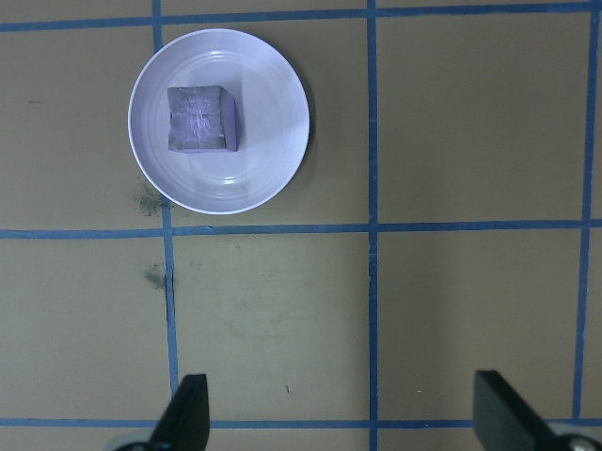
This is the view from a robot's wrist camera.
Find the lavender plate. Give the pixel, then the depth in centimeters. (272,140), 49.4 centimeters
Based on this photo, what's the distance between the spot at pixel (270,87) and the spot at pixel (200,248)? 20.2 centimeters
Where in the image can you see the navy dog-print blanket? I'd need a view that shows the navy dog-print blanket, and this one doesn't.
